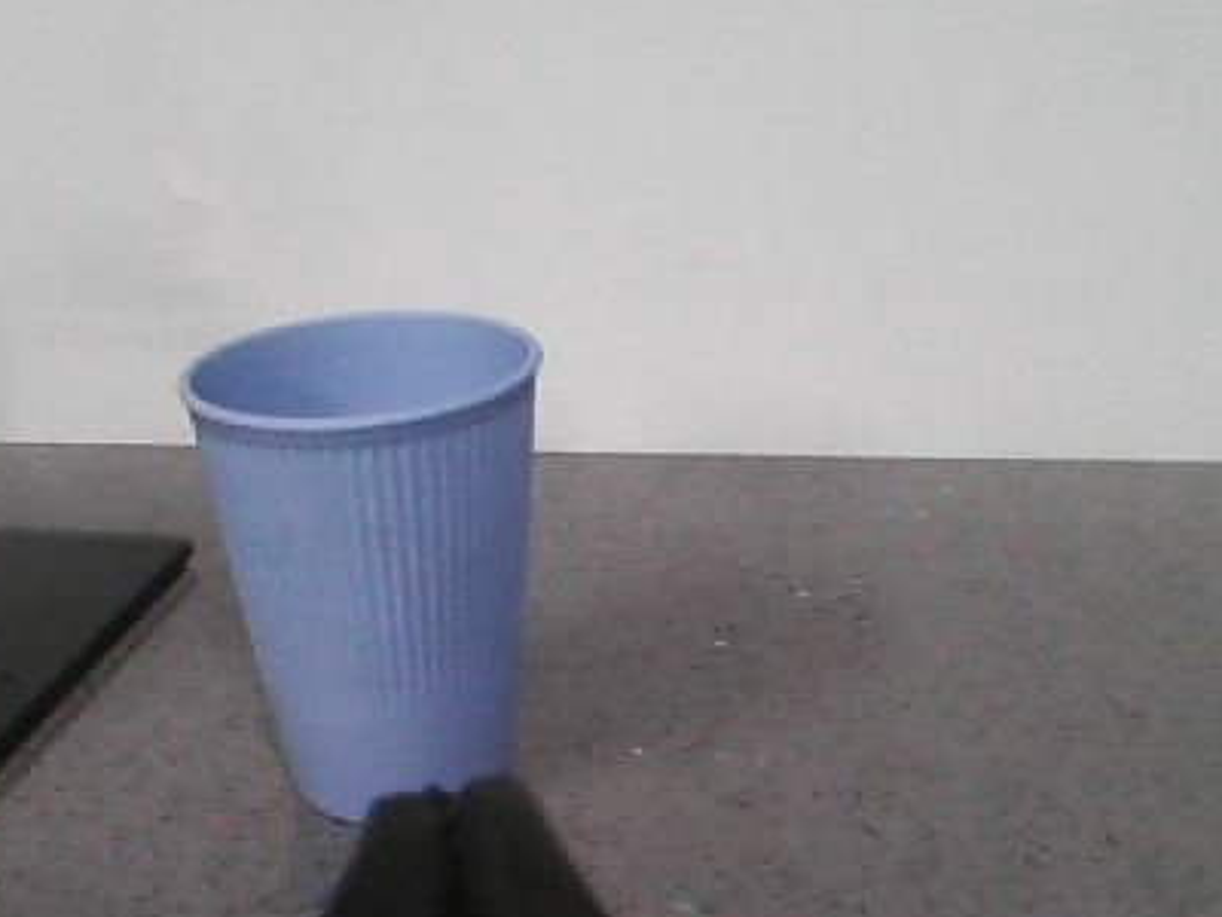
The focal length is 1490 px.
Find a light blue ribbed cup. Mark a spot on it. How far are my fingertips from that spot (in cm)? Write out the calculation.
Where the fingertips would meet: at (466, 897), depth ≈ 11.7 cm
Light blue ribbed cup: at (368, 438), depth ≈ 30.4 cm
Forward = object depth − fingertip depth = 30.4 − 11.7 = 18.7 cm
Right of the fingertips ≈ -1.9 cm
Down from the fingertips ≈ -4.3 cm
Straight-line distance = √(forward² + right² + down²) = √(18.7² + (-1.9)² + (-4.3)²) = 19.3 cm
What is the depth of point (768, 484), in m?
0.531
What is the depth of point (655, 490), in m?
0.536
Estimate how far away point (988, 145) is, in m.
0.503
